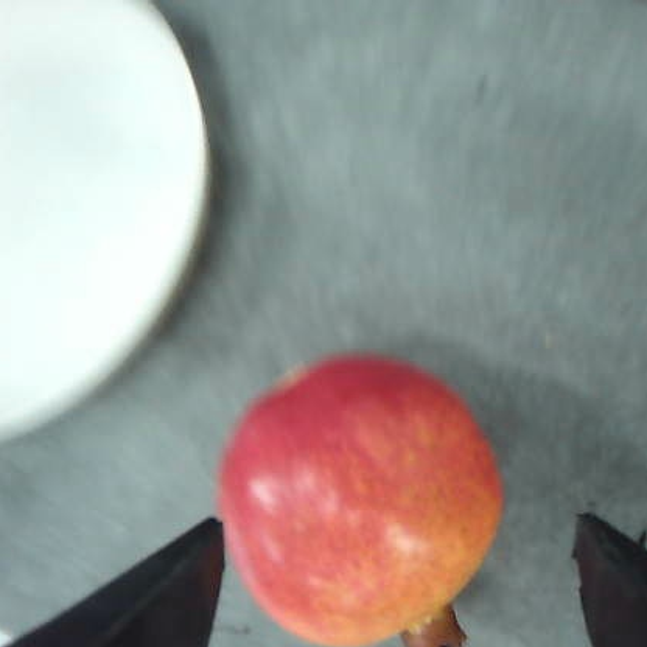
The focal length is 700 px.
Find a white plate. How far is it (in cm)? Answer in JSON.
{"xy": [27, 204], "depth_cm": 29.3}
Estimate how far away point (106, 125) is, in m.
0.29
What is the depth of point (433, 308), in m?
0.24
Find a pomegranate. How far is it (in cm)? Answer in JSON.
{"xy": [361, 498], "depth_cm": 16.3}
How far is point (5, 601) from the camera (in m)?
0.26
